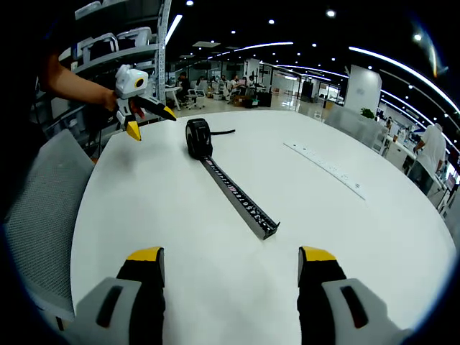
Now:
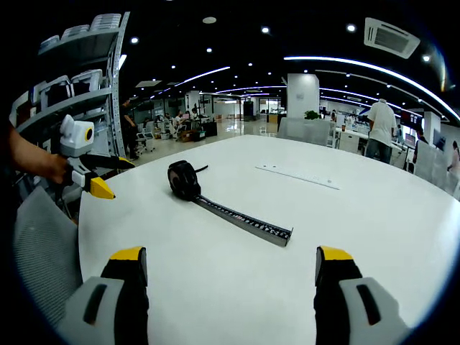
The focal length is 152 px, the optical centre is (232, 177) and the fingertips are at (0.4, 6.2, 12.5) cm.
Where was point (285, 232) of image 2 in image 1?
[270, 224]
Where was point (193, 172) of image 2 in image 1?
[207, 132]
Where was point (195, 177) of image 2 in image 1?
[207, 137]
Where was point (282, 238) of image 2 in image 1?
[263, 230]
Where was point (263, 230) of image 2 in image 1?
[248, 212]
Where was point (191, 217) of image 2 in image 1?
[191, 175]
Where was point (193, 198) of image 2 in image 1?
[201, 158]
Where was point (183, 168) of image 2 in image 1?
[197, 125]
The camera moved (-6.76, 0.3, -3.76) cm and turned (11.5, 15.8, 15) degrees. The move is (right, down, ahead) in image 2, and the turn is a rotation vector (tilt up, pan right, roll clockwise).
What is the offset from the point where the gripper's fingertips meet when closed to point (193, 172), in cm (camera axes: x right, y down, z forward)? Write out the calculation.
In image 1: (207, 132)
Lens distortion: small
Corrected for the turn = (207, 132) rotated by (-11.5, -15.8, -15) degrees = (155, 175)
Disparity in x = 155 - 193 = -38 px
Pixels from centre = 155 - 232 = -77 px
Depth = (focal length × move right - pixels from centre × move ahead) / disparity = (152 × (-6.76) - (-77) × (-3.76)) / (-38) = (-1027.52 - 289.52) / (-38) = -1317.04 / (-38) = 34.7 cm
Right of the camera ≈ -9.0 cm
Down from the camera ≈ -1.0 cm
Offset = (right, down, depth) - fingertips = (-9.0, -1.0, 34.7) - (0.4, 6.2, 12.5) = (-9.4, -7.2, 22.2) cm
If I closed now, would that point be between the fingertips? no
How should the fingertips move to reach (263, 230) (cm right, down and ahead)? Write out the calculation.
In image 1: (248, 212)
Lens distortion: small
Corrected for the turn = (248, 212) rotated by (-11.5, -15.8, -15) degrees = (219, 246)
Disparity in x = 219 - 263 = -44 px
Pixels from centre = 219 - 232 = -13 px
Depth = (focal length × move right - pixels from centre × move ahead) / disparity = (152 × (-6.76) - (-13) × (-3.76)) / (-44) = (-1027.52 - 48.88) / (-44) = -1076.4 / (-44) = 24.5 cm
Right of the camera ≈ 5.3 cm
Down from the camera ≈ 9.1 cm
Offset = (right, down, depth) - fingertips = (5.3, 9.1, 24.5) - (0.4, 6.2, 12.5) = (4.9, 2.9, 12.0) cm
If I closed now, would that point be between the fingertips? no
